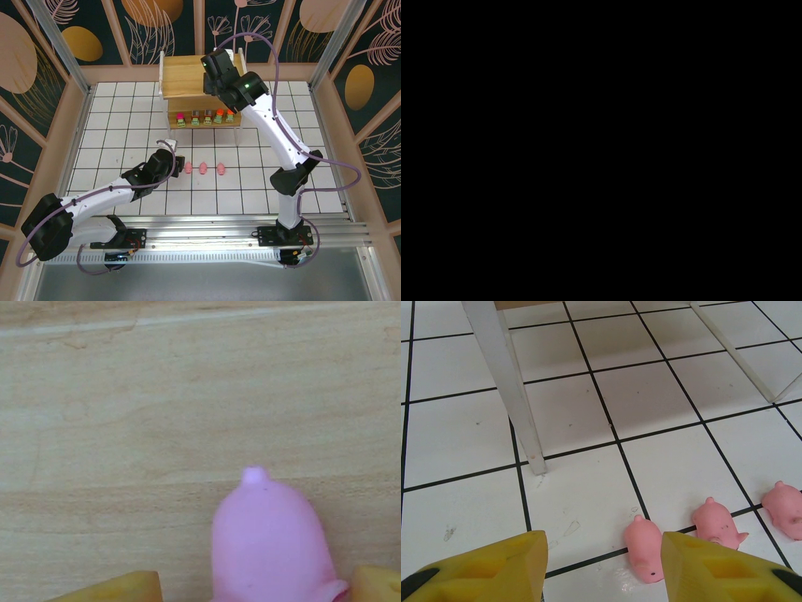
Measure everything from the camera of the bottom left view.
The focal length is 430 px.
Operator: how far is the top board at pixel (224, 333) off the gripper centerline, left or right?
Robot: 0.010 m to the left
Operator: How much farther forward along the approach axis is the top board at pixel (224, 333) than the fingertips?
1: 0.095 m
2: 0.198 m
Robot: 1
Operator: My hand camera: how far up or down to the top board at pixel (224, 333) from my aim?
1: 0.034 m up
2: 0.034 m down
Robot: 1
